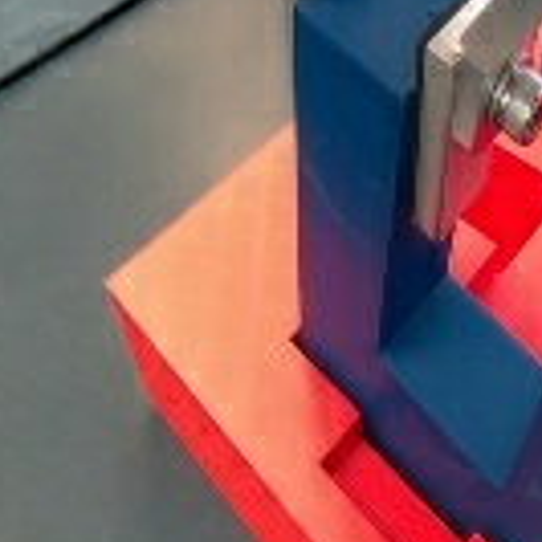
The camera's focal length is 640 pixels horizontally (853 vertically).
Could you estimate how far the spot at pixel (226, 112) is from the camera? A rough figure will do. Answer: roughly 36 cm
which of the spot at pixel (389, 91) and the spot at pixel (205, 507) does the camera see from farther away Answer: the spot at pixel (205, 507)
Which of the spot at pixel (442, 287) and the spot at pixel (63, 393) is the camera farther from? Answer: the spot at pixel (63, 393)
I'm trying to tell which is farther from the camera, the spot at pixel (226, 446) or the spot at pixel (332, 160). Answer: the spot at pixel (226, 446)
